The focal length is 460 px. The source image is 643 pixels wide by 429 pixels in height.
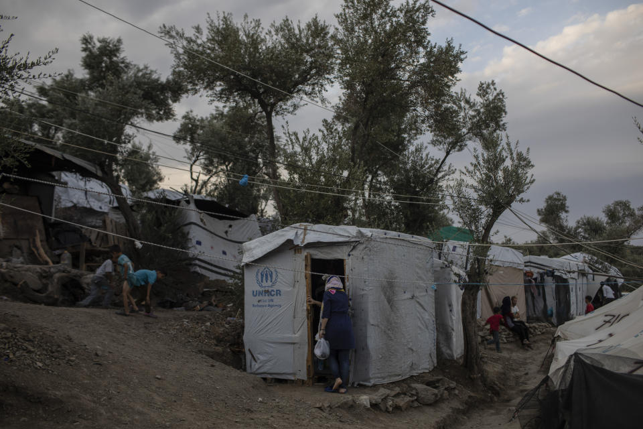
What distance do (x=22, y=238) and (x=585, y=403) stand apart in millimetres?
14348

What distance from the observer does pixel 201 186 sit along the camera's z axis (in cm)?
2519

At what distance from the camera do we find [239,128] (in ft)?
61.9

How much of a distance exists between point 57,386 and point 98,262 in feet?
34.4

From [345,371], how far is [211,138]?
18498mm

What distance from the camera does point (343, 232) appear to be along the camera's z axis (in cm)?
794

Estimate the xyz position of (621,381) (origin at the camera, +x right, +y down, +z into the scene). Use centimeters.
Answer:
(323, 179, 498)

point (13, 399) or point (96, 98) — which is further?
point (96, 98)

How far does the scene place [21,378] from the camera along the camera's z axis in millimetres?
5293

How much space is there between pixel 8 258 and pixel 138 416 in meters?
9.69

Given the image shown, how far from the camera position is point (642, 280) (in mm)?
7598

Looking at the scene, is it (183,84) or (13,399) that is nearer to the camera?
(13,399)

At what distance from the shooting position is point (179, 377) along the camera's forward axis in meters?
6.98

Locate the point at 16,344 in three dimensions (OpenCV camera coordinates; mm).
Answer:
(-4052, 1721, 6133)

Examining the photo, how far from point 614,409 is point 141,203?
15.7m

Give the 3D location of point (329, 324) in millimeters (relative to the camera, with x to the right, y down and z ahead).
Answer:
(134, 1765, 7398)

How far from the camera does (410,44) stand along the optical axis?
1562 centimetres

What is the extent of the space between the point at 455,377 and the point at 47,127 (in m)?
21.1

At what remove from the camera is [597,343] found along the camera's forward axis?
24.5 ft

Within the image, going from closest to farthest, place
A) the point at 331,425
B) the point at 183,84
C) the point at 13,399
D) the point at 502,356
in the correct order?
1. the point at 13,399
2. the point at 331,425
3. the point at 502,356
4. the point at 183,84

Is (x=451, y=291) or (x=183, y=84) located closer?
(x=451, y=291)

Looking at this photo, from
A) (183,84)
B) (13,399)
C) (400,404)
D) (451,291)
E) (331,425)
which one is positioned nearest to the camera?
(13,399)

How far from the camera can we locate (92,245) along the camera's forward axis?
15.2 metres
